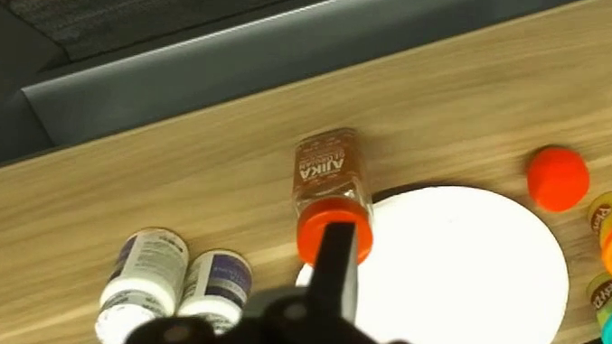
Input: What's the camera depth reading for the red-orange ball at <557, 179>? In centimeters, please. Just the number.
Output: 43.4
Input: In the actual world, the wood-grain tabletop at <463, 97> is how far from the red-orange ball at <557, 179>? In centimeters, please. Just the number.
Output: 8.6
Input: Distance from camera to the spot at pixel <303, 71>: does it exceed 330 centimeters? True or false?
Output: False.
